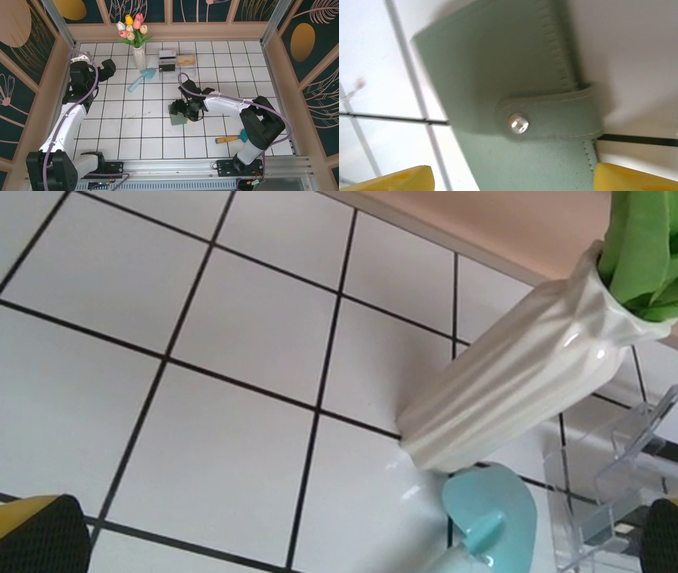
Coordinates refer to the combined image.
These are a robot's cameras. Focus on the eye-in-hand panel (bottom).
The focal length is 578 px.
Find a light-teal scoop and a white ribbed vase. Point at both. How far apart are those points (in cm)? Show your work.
Light-teal scoop: pixel (476, 537), depth ≈ 33.9 cm
White ribbed vase: pixel (520, 369), depth ≈ 28.9 cm
Gap across the image ≈ 10.4 cm
Depth gap = 33.9 - 28.9 = 5.0 cm
Straight-line distance = √(gap across the image² + depth gap²) = √(10.4² + 5.0²) = 11.5 cm
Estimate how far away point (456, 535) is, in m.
0.360
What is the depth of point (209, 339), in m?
0.366
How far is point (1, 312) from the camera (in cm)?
31.9
